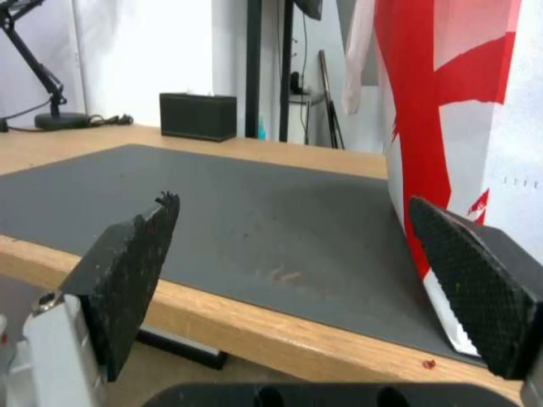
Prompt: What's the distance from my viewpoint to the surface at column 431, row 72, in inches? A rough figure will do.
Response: 8

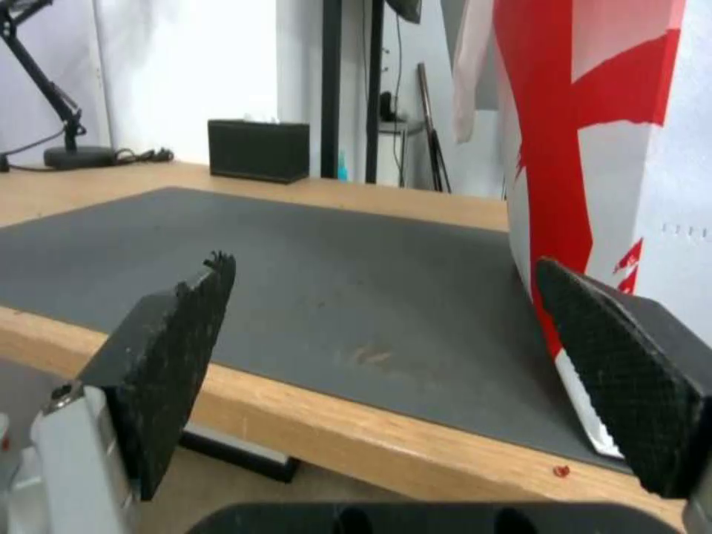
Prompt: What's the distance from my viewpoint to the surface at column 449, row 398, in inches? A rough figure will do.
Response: 10

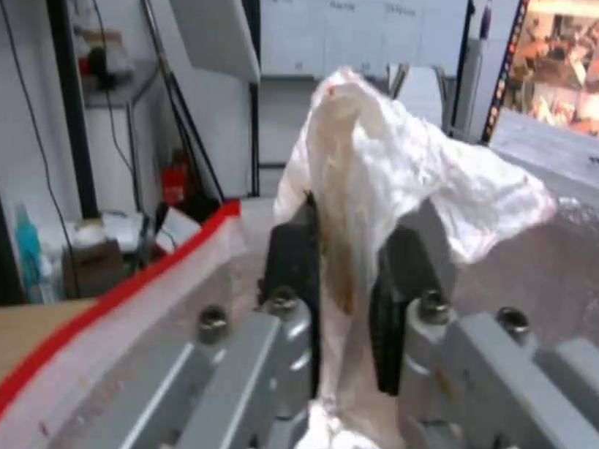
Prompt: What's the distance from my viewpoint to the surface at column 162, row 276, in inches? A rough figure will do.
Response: 8

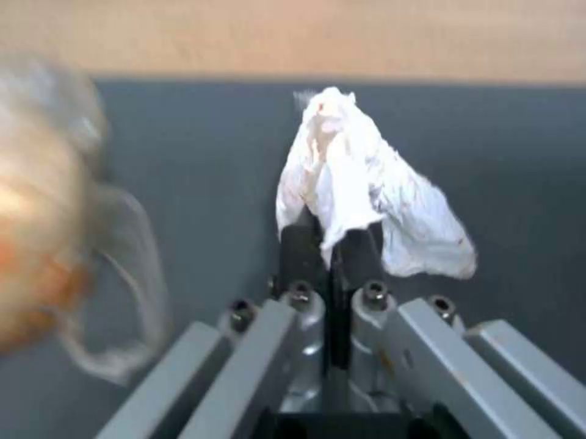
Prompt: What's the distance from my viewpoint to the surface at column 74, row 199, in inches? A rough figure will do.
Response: 5

